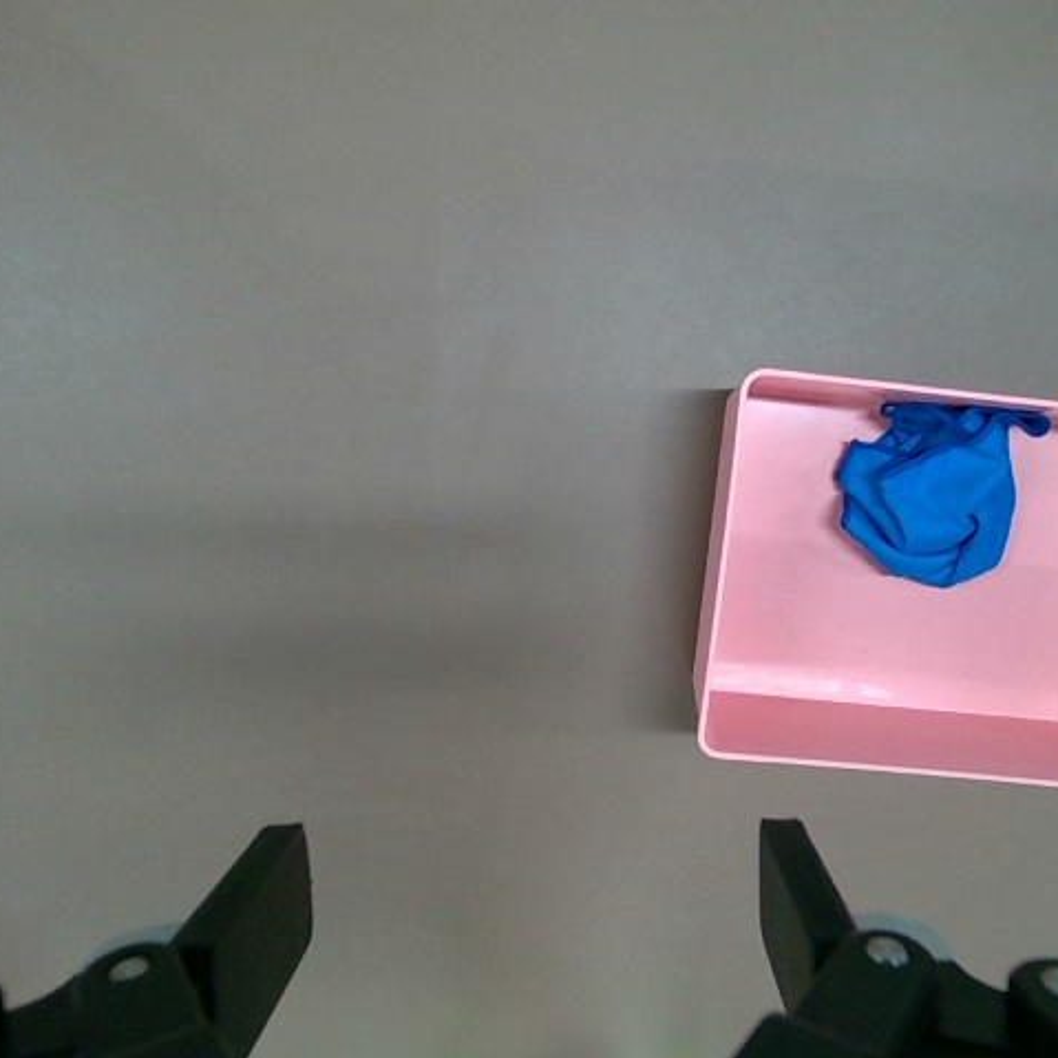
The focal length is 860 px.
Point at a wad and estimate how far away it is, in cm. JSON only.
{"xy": [933, 500], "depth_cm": 57.0}
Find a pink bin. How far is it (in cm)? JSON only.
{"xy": [917, 741], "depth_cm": 58.6}
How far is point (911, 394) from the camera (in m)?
0.52
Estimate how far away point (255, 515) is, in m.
0.61
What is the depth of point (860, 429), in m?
0.61
